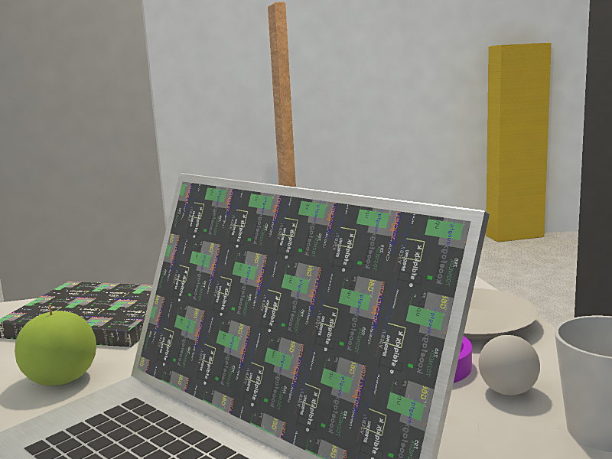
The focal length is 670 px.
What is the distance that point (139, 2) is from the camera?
2296 millimetres

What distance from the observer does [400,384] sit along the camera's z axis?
1.606 ft

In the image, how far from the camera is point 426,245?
0.497m

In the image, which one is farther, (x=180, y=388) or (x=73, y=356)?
(x=73, y=356)

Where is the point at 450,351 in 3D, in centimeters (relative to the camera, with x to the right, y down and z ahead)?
(10.1, 8.5, 46.9)

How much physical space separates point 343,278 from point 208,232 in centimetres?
17.9

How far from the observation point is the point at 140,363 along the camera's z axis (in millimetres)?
694

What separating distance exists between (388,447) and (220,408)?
0.595ft

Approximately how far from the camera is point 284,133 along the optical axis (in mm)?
2185

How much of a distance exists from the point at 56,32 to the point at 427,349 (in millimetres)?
2146

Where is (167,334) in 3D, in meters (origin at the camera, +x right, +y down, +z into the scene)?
(-0.139, 0.106, 0.674)

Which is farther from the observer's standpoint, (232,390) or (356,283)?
(232,390)

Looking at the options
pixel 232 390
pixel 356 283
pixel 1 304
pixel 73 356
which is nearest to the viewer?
pixel 356 283

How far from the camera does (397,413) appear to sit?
487 millimetres

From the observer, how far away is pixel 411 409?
18.88 inches

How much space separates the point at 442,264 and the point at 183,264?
29.5 cm

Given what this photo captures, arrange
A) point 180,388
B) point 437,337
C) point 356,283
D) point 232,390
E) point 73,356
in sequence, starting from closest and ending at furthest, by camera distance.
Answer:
point 437,337
point 356,283
point 232,390
point 180,388
point 73,356

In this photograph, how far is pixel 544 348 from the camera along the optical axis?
2.429 ft

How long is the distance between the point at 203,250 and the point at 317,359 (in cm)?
18.2

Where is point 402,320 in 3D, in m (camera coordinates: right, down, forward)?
(0.071, 0.068, 0.499)

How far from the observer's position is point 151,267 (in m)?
2.516

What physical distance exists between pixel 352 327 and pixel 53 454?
275 millimetres

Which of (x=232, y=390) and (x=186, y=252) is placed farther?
(x=186, y=252)
